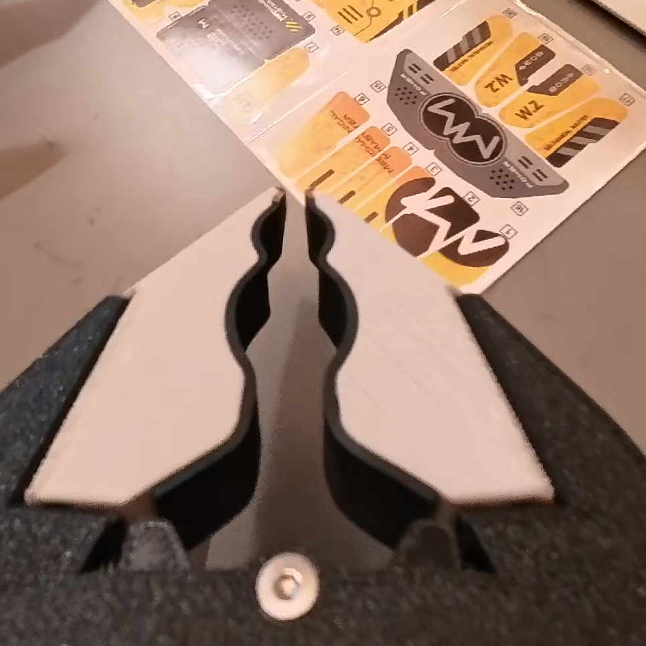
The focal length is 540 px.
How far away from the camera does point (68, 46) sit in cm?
19.6

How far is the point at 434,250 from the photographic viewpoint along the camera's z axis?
0.573 feet

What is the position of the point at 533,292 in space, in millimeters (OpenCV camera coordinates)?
(65, -12, 171)

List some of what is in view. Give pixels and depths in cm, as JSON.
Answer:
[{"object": "sticker sheet", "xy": [391, 80], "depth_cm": 19.4}]

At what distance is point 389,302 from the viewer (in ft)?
0.32

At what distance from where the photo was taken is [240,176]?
7.14 inches

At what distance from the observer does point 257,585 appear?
57mm

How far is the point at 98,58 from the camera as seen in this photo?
0.639 feet

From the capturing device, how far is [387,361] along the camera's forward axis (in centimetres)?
8.5

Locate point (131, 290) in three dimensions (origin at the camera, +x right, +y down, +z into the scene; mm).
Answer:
(-36, -7, 98)

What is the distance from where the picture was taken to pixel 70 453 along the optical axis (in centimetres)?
7.1
